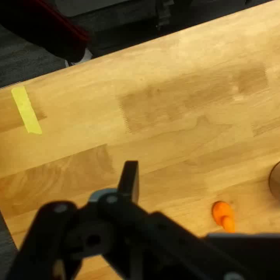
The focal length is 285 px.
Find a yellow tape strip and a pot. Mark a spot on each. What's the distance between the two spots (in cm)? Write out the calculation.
Yellow tape strip: pixel (26, 111), depth ≈ 51.0 cm
Pot: pixel (279, 179), depth ≈ 50.9 cm
Difference in the image plane ≈ 46.7 cm
Depth difference = 51.0 − 50.9 = 0.1 cm
Straight-line distance = √(difference in the image plane² + depth difference²) = √(46.7² + 0.1²) = 46.7 cm
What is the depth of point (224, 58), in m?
0.51
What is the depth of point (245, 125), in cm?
53.1
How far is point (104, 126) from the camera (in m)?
0.52
